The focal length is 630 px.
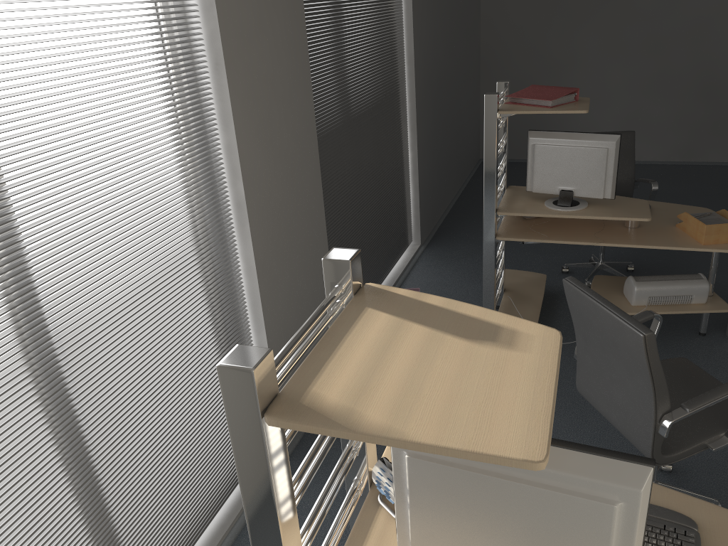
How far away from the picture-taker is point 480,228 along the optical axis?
598 cm

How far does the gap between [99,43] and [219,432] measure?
62.7 inches

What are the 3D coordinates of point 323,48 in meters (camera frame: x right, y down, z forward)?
(-0.22, -1.23, 3.47)

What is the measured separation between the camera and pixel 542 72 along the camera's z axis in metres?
7.56

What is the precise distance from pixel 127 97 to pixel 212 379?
3.91 ft

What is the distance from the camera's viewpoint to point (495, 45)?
761cm

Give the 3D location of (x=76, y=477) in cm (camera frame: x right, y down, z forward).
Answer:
(-89, 63, 194)

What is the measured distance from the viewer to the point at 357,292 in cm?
150

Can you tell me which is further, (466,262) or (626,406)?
(466,262)

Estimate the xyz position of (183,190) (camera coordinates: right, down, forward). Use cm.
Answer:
(-68, -31, 237)

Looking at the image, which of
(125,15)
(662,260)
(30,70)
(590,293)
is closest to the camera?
(30,70)

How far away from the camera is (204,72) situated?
2426 millimetres

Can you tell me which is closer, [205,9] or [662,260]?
[205,9]

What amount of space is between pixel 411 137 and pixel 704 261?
253cm

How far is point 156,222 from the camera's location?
2243 mm

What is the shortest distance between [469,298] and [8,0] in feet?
11.8

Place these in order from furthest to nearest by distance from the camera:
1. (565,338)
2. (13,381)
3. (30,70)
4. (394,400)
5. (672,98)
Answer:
(672,98) → (565,338) → (30,70) → (13,381) → (394,400)

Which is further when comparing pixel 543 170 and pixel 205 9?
pixel 543 170

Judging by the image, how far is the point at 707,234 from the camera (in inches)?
135

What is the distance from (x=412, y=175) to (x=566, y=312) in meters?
1.77

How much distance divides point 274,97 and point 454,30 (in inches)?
157

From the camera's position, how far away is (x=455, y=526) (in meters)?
1.33

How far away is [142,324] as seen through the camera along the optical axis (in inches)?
86.1
